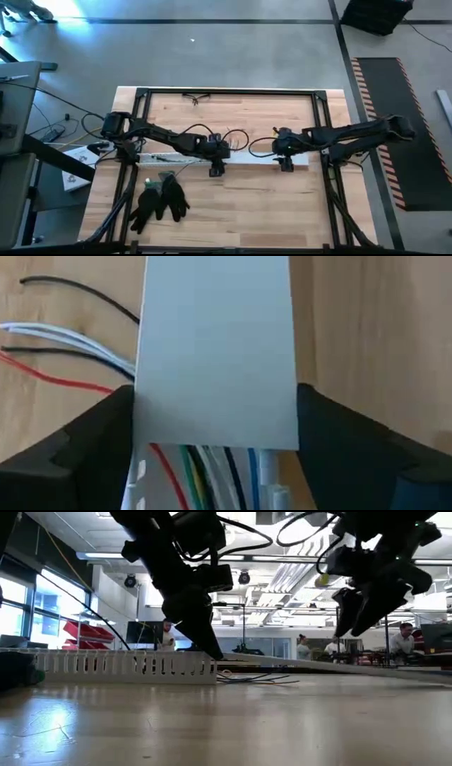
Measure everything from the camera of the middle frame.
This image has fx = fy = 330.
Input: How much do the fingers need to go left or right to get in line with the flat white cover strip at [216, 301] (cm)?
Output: Right: 0.1 centimetres.
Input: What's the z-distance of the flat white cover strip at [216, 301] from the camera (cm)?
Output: 10.5 centimetres.
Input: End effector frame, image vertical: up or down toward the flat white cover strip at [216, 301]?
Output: Up.
